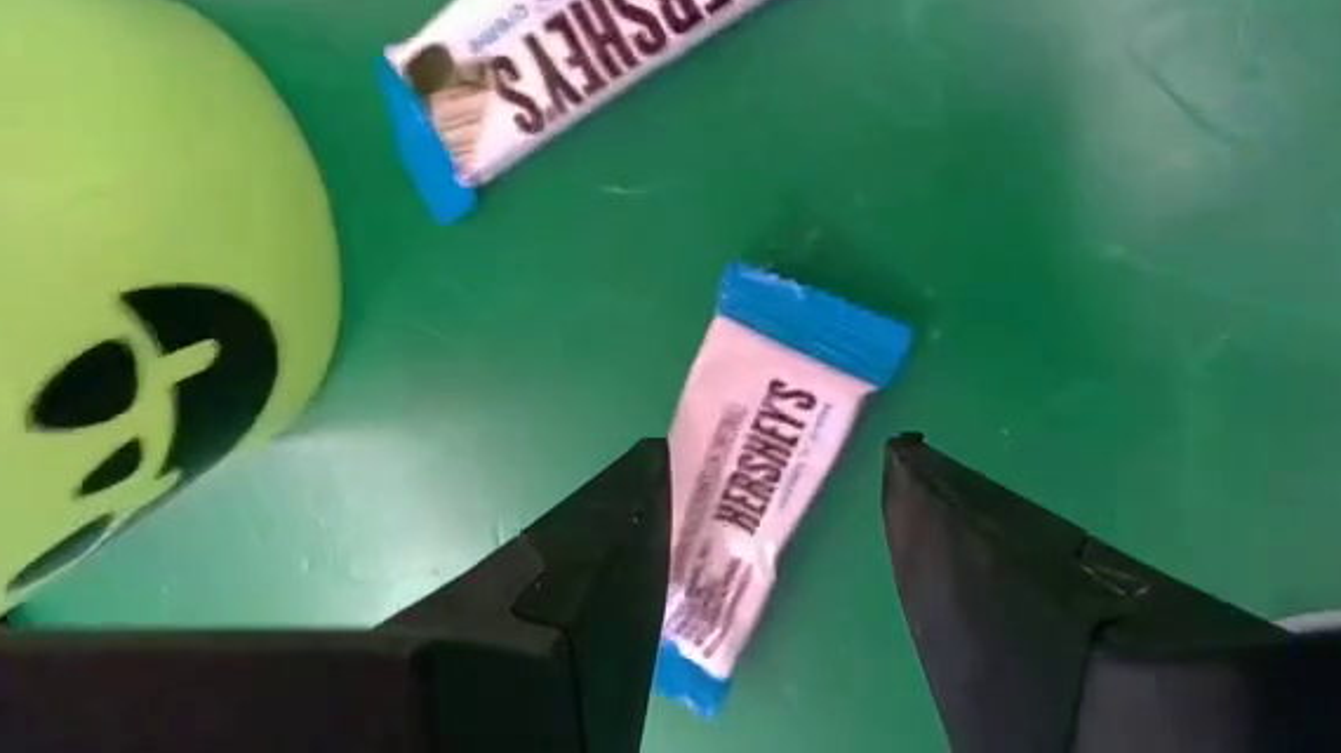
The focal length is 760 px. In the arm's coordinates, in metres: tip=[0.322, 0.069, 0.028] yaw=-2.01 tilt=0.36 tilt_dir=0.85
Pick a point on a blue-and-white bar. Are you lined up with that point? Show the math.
Blue-and-white bar: pixel (796, 387)
Spot straight below the gripper: (818, 413)
Gap right in the picture ≈ -0.004 m
Gap up in the picture ≈ 0.005 m
Picture right, in the arm's axes = (cos(yaw), sin(yaw)) = (cos(-2.01), sin(-2.01)) = (-0.425, -0.905)
Picture up, in the arm's axes = (-sin(yaw), cos(yaw)) = (0.905, -0.425)
Move = gap right · picture right + gap up · picture up = -0.004 · (-0.425, -0.905) + 0.005 · (0.905, -0.425) = (0.006, 0.001) m
Target = tip + move = (0.322, 0.069) + (0.006, 0.001) = (0.328, 0.070) m
Distance to move = √(0.006² + 0.001²) = 0.006 m
Lined up (within 0.02 m)? 0.006 < 0.02, so yes
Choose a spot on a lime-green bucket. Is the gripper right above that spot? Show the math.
Lime-green bucket: pixel (118, 260)
Spot straight below the gripper: (818, 413)
Gap right in the picture ≈ -0.101 m
Gap up in the picture ≈ 0.029 m
Picture right, in the arm's axes = (cos(yaw), sin(yaw)) = (cos(-2.01), sin(-2.01)) = (-0.425, -0.905)
Picture up, in the arm's axes = (-sin(yaw), cos(yaw)) = (0.905, -0.425)
Move = gap right · picture right + gap up · picture up = -0.101 · (-0.425, -0.905) + 0.029 · (0.905, -0.425) = (0.069, 0.079) m
Target = tip + move = (0.322, 0.069) + (0.069, 0.079) = (0.391, 0.148) m
Distance to move = √(0.069² + 0.079²) = 0.105 m
Lined up (within 0.02 m)? 0.105 ≥ 0.02, so no
